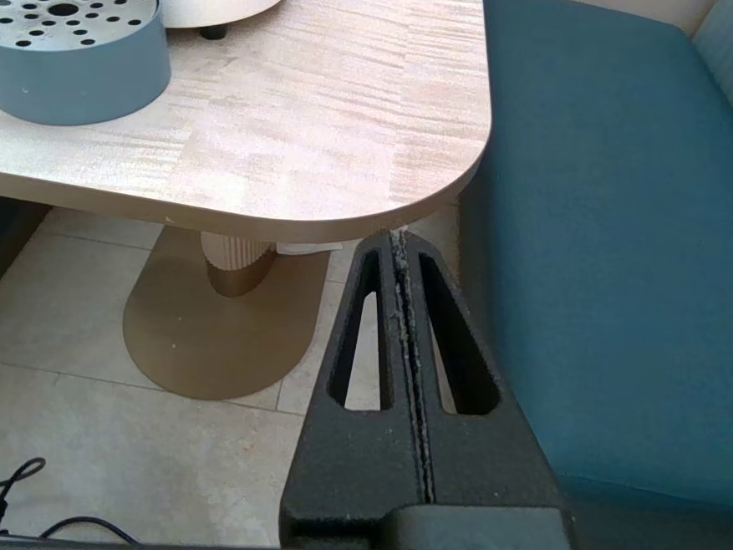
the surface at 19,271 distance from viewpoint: 109.3 cm.
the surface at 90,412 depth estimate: 94.5 cm.
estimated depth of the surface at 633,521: 64.2 cm.
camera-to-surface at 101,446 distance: 91.5 cm.
